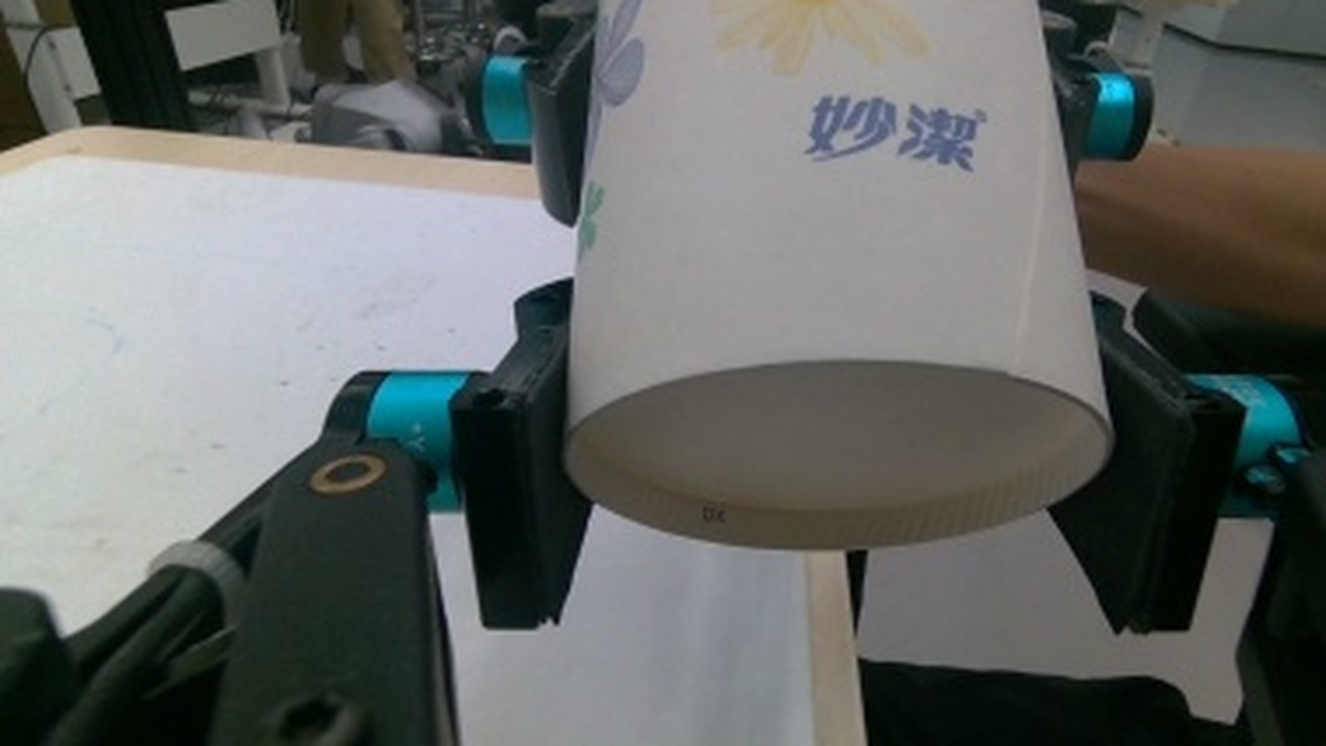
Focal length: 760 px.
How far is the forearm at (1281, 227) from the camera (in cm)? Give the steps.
Physical size ≈ 7.2 cm
Edge pixels: (1275, 315), (1287, 151)
Size in the image = √((1287 − 1275)² + (315 − 151)²) = 164 px
Depth = focal length × physical size ÷ size in the image = 760 × 7.2 ÷ 164 = 33.4 cm
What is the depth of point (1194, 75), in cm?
379.0
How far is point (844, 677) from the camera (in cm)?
22.8
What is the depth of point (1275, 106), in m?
3.356
